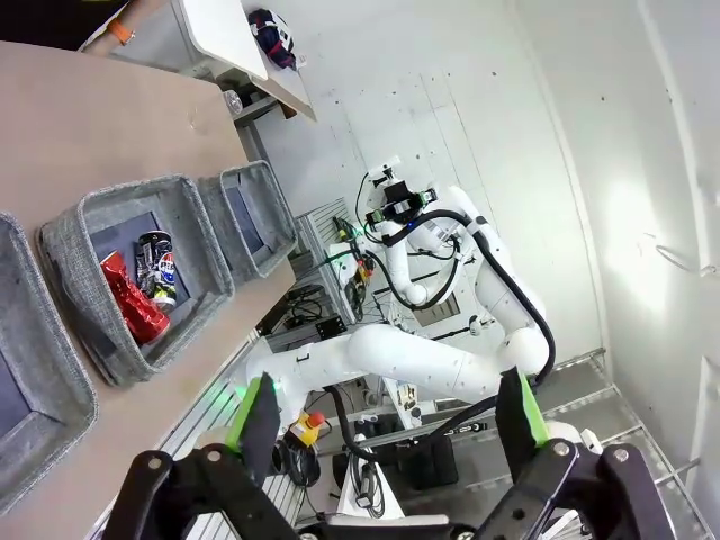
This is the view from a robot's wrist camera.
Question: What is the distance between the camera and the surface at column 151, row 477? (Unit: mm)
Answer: ~85 millimetres

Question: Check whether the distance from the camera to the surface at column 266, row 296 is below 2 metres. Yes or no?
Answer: yes

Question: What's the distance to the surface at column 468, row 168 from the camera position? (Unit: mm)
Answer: ~3403 millimetres

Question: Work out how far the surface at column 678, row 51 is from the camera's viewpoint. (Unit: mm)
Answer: ~1239 millimetres

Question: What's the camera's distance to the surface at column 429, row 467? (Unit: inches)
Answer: ~111.9 inches

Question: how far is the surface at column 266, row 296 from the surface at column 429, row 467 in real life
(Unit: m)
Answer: ~2.477 metres

